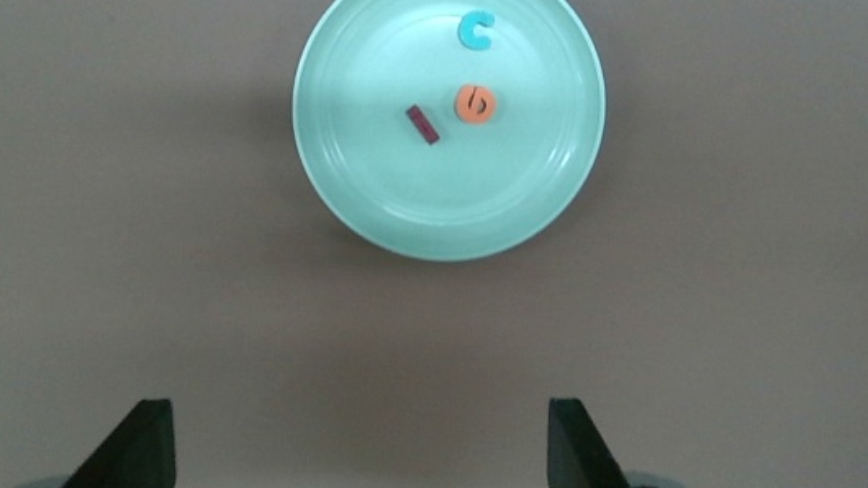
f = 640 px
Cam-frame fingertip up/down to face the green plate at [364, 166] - Up
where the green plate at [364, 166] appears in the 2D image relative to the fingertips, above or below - Above
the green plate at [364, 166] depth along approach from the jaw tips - 266mm
